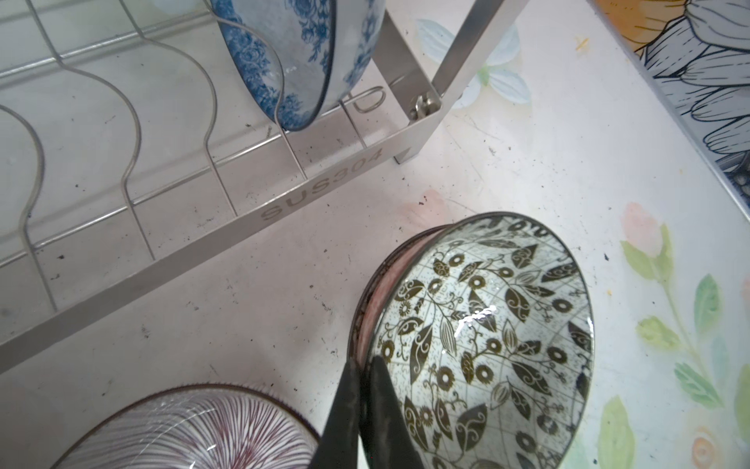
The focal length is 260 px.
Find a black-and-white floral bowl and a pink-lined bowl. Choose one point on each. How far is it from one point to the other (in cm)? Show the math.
Black-and-white floral bowl: at (486, 332), depth ≈ 15.1 cm
Pink-lined bowl: at (194, 430), depth ≈ 12.5 cm
Difference in the image plane ≈ 15.4 cm
Depth difference = 15.1 − 12.5 = 2.6 cm
Distance = √(difference in the image plane² + depth difference²) = √(15.4² + 2.6²) = 15.6 cm
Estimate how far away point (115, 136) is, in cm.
16.2
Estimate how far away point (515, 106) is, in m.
0.230
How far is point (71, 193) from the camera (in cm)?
15.2
